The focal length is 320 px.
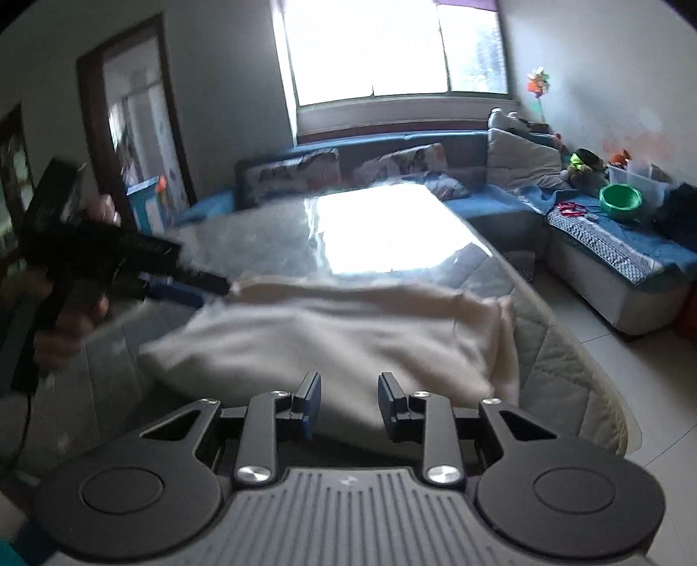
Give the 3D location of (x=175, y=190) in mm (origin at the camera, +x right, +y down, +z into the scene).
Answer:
(-2240, -1439, 3656)

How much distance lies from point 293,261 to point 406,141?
5.923 feet

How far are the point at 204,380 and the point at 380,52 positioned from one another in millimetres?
3016

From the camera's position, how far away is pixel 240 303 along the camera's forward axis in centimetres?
30.9

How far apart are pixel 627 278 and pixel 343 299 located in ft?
4.206

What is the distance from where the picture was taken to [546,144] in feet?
6.179

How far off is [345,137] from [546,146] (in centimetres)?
148.6

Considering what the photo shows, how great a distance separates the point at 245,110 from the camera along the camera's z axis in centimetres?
180.6

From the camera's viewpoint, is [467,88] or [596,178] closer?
[596,178]

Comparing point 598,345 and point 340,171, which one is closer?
point 598,345

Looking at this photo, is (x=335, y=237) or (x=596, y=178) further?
(x=596, y=178)

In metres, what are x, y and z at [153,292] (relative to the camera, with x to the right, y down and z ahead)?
(-0.189, -0.008, 0.277)

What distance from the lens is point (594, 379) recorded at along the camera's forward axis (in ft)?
0.592

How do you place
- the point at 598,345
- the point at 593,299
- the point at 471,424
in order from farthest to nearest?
the point at 593,299, the point at 598,345, the point at 471,424

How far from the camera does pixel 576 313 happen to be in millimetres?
1246

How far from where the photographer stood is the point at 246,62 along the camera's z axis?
1.630 metres

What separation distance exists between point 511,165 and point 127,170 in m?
3.739

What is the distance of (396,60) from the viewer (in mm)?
2258

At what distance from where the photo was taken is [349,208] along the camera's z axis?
0.619 m

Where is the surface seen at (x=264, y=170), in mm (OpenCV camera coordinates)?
(-501, -792, 1818)

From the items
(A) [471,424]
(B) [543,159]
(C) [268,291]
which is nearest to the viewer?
(A) [471,424]

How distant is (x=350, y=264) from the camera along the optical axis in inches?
15.96

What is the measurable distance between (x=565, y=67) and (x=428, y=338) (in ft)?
8.972
